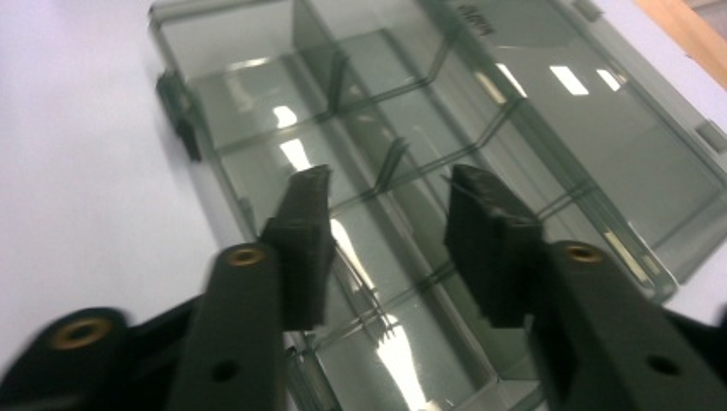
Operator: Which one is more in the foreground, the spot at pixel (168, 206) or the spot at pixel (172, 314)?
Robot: the spot at pixel (172, 314)
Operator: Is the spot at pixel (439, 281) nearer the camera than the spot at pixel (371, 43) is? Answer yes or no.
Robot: yes
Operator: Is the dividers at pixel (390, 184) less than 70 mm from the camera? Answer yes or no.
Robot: no
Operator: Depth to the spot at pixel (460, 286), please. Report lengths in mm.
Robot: 156 mm
